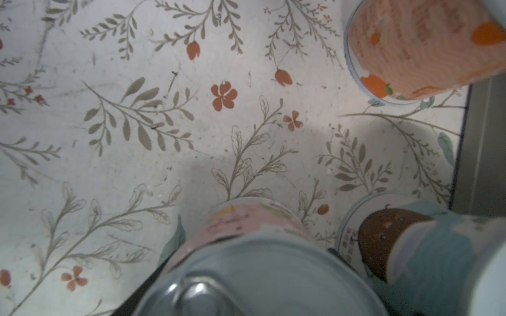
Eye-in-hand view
left or right to line up w/ the can at (422,251)?

right

in gripper-cam coordinates, is the can at (422,251) an up move or a down move?

up

